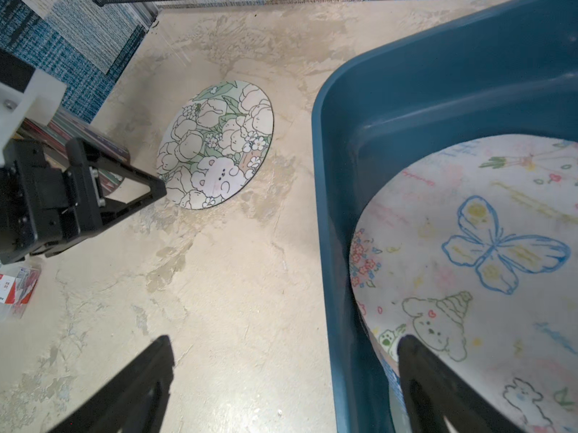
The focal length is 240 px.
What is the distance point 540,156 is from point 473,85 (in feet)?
0.28

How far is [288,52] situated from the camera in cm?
33.1

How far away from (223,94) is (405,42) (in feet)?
0.80

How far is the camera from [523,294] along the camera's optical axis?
14.7cm

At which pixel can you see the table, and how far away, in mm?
[235,285], 252 mm

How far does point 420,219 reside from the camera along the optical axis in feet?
0.61

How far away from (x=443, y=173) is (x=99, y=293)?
0.40 metres

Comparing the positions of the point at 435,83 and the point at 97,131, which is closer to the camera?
the point at 435,83

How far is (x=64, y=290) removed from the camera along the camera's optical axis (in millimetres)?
330

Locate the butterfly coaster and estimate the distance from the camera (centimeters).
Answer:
(505, 243), 15.9 centimeters

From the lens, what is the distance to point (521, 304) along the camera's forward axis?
14.6cm

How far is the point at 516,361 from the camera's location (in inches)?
5.51

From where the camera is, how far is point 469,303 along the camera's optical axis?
0.509 feet

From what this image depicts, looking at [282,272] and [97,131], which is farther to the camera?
[97,131]

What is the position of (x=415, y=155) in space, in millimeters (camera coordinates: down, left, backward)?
(-54, -120, -232)

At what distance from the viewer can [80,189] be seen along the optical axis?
0.17 m

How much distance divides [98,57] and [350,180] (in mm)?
583

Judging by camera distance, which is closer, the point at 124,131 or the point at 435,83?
the point at 435,83

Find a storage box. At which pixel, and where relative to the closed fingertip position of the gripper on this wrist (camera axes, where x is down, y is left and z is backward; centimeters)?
[431, 75], offset (-16.5, -12.5, -11.8)

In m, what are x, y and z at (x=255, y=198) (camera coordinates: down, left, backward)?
(-0.019, 0.038, -0.277)
